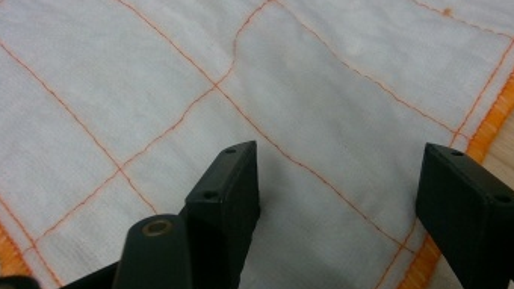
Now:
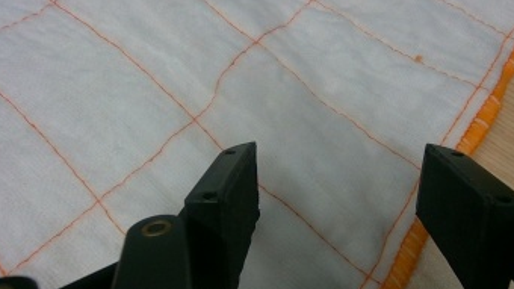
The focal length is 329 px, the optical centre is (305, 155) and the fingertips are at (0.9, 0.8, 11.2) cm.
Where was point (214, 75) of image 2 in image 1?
[230, 36]
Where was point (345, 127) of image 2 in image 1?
[371, 90]
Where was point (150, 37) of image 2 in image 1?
out of view
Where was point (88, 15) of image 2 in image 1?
out of view
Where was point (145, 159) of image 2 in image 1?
[167, 127]
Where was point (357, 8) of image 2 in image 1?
out of view
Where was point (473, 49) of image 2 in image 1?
out of view
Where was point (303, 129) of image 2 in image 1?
[326, 91]
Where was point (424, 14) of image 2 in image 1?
out of view
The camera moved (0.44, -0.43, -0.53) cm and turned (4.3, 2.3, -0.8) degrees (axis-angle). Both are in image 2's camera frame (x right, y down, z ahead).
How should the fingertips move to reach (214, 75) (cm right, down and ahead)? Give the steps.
Match in image 1: (230, 36)
Lens distortion: small
Without the rotation = (230, 36) rotated by (-4.3, -2.3, 0.8) degrees = (219, 61)
Parallax in y = 61 - 75 = -14 px
Pixels from centre = 61 - 155 = -94 px
Depth = (focal length · move down - pixels from centre · move ahead) / parallax = (329 · (-0.43) - (-94) · (-0.53)) / (-14) = (-141.47 - 49.82) / (-14) = -191.29 / (-14) = 13.7 cm
Right of the camera = (x - centre x) · depth / focal length = (214 - 305) · 13.7 / 329 = -3.8 cm
Down from the camera = (y - centre y) · depth / focal length = (75 - 155) · 13.7 / 329 = -3.3 cm
Offset = (right, down, depth) - fingertips = (-3.8, -3.3, 13.7) - (0.9, 0.8, 11.2) = (-4.7, -4.1, 2.5) cm
Between the fingers? no
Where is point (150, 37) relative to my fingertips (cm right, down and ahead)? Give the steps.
Match in image 1: out of view, so can't triangulate
Depth ≈ 15.0 cm
Right of the camera = (x - centre x) · depth / focal length = (150 - 305) · 15.0 / 329 = -7.1 cm
Down from the camera = (y - centre y) · depth / focal length = (37 - 155) · 15.0 / 329 = -5.4 cm
Offset = (right, down, depth) - fingertips = (-7.1, -5.4, 15.0) - (0.9, 0.8, 11.2) = (-8.0, -6.2, 3.8) cm
Between the fingers? no
